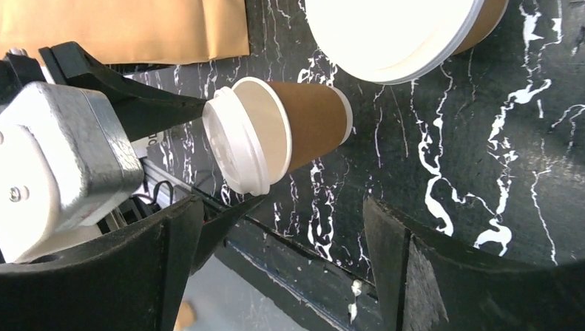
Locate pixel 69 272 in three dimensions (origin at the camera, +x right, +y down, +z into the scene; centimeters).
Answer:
(-4.3, 2.1, 6.3)

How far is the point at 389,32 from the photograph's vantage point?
5.58 inches

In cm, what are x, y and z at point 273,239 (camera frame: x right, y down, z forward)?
(-2.7, 10.6, 46.2)

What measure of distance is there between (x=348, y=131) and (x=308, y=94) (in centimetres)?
6.1

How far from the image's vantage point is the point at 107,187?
0.339 feet

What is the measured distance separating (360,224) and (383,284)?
8.32 inches

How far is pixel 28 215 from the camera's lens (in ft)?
0.330

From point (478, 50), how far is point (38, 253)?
0.256 metres

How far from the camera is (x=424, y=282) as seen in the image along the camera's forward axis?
8.0 centimetres

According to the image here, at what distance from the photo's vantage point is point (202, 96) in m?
0.509

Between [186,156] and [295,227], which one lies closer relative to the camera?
[295,227]

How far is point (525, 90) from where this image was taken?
0.194 m

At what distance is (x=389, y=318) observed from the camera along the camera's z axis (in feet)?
0.357

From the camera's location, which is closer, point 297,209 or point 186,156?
point 297,209

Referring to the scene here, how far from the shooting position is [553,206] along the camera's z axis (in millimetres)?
197

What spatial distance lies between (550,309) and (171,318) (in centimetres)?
11.1

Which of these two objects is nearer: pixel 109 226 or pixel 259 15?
pixel 109 226

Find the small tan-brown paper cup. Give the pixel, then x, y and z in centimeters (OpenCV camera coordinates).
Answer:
(313,124), at (1.7, -3.3, 25.8)
